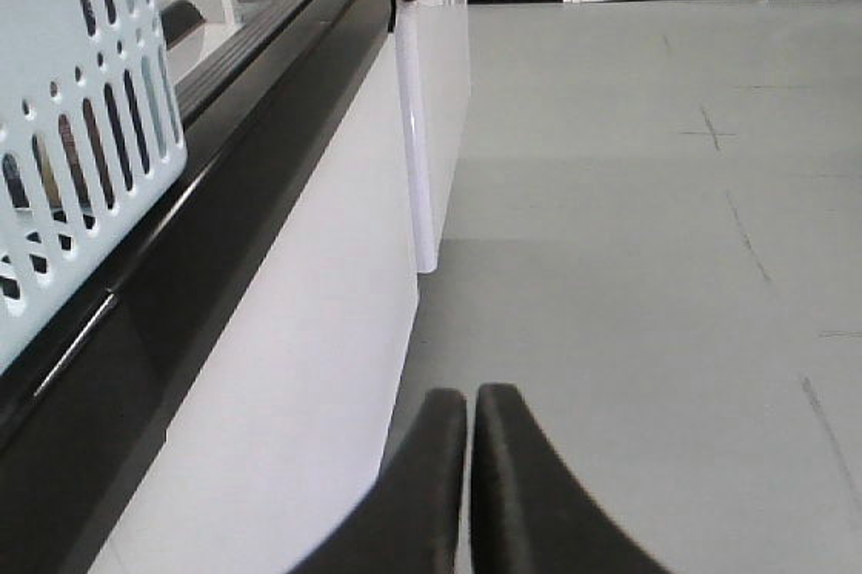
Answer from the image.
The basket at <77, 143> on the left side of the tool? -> Yes
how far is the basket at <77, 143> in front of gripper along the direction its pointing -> Roughly 17.3 cm
